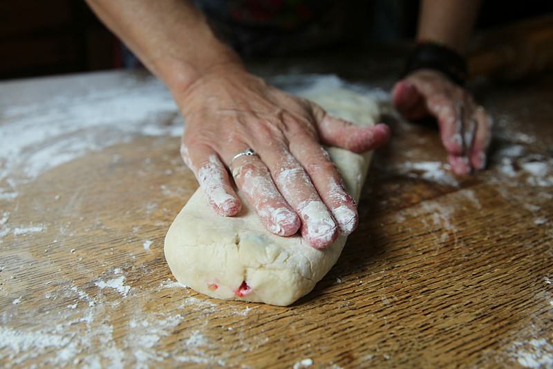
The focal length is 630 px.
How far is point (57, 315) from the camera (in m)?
0.494
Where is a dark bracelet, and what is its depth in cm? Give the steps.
Position in the image: (437, 61)
Opposite edges: (409, 55), (466, 68)
Apparent span = √((466 − 409)² + (68 − 55)²) = 58 px
Physical span ≈ 7.4 cm
Distance from the camera = focal length × physical span ÷ apparent span = 630 × 7.4 ÷ 58 = 80.4 cm
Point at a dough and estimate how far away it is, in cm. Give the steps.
Position in the image: (254, 246)
Opposite edges: (200, 291), (376, 117)
Apparent span = √((376 − 200)² + (291 − 117)²) = 247 px
Physical span ≈ 19.8 cm
Distance from the camera = focal length × physical span ÷ apparent span = 630 × 19.8 ÷ 247 = 50.5 cm
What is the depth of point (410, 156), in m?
0.716
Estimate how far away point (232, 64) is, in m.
0.678
